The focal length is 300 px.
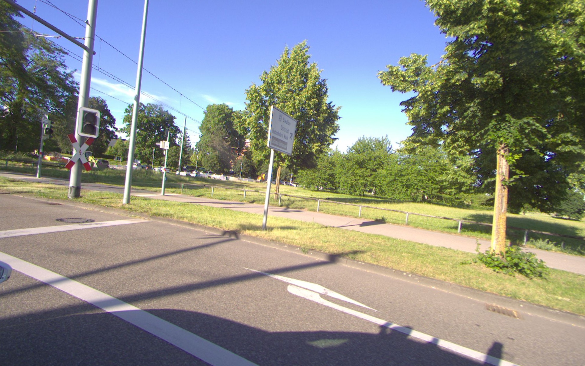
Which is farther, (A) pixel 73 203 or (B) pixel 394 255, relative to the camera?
(A) pixel 73 203

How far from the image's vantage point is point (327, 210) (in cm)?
1628

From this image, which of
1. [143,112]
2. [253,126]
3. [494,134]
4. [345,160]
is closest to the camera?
[494,134]

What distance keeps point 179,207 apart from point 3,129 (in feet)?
102

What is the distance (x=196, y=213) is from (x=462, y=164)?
453 inches

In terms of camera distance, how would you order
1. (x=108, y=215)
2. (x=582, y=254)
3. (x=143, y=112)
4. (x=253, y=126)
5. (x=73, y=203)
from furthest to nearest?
(x=143, y=112), (x=253, y=126), (x=582, y=254), (x=73, y=203), (x=108, y=215)

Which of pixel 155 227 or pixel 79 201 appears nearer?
pixel 155 227

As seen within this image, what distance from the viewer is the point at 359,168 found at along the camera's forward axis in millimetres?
47280

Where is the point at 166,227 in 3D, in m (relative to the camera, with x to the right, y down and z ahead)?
(-3.41, 0.93, 8.08)

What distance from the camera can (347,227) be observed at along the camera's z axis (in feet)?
39.9

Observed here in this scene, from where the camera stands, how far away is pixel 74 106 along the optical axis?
1406 inches

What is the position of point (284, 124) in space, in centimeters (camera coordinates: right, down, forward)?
(-28, -191, 897)

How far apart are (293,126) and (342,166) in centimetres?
4362

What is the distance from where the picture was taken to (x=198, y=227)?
830 centimetres

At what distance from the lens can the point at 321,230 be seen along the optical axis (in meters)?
10.3

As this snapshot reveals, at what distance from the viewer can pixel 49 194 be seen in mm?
11607

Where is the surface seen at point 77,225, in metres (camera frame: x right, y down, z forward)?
(-4.94, 0.75, 6.86)

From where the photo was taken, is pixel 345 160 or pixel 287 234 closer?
pixel 287 234

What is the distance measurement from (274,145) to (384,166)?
34698 millimetres

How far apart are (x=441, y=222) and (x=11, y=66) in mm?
36756

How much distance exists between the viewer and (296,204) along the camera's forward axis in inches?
715

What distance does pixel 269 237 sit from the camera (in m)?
7.77

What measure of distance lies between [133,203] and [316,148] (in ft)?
34.4
